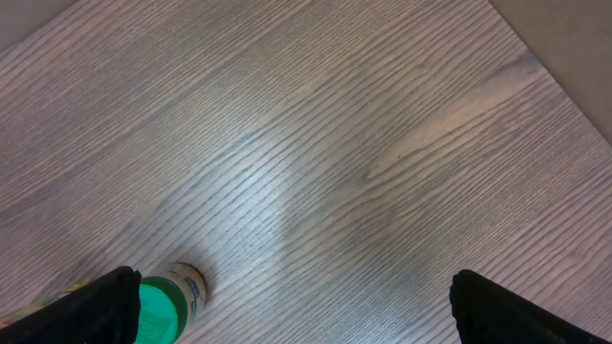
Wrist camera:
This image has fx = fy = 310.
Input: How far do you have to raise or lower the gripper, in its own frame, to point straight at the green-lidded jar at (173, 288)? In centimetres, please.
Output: It's 13.9 centimetres down.
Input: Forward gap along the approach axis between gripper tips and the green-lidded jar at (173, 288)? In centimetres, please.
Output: The green-lidded jar at (173, 288) is 13.5 centimetres ahead.
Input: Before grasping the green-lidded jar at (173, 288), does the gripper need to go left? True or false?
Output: True.
